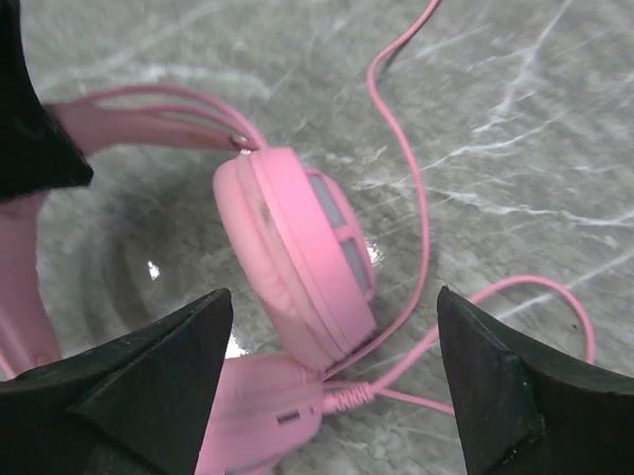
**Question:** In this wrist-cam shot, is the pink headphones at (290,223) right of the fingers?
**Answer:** no

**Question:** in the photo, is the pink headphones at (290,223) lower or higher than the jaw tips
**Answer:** higher

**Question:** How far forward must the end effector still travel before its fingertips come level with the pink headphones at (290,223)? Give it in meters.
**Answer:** 0.030 m

